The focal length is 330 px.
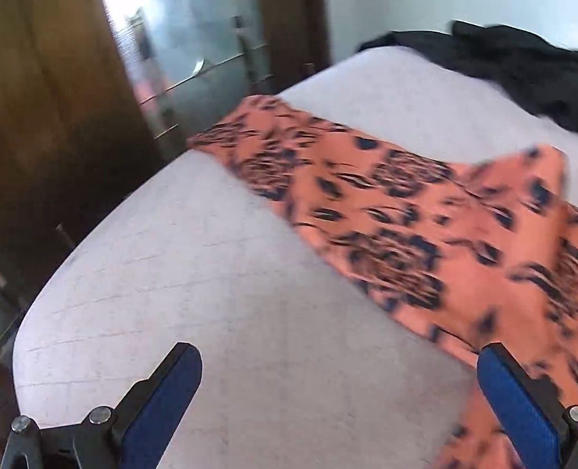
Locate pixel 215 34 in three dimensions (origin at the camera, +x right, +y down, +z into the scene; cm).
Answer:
(-18.6, -46.0, 63.9)

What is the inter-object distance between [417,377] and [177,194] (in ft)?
0.875

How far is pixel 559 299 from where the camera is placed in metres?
0.138

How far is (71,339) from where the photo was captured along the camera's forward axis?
0.698ft

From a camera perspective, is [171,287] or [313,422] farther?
[171,287]

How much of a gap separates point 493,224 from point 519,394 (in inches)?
5.63

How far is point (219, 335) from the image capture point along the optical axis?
193mm

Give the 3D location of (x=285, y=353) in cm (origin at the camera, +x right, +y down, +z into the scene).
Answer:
(-0.3, 6.7, 17.7)

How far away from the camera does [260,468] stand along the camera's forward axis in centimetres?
13.4

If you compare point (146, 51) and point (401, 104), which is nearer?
point (401, 104)

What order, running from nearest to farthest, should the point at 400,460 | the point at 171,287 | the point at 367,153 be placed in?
1. the point at 400,460
2. the point at 171,287
3. the point at 367,153

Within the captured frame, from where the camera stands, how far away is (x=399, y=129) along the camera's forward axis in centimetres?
32.5

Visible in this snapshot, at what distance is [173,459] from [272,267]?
0.141 metres

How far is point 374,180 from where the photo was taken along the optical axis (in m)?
0.258

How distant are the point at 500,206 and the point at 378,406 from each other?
0.149m

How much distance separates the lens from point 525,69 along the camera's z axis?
1.072ft

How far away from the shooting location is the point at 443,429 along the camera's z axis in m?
0.129
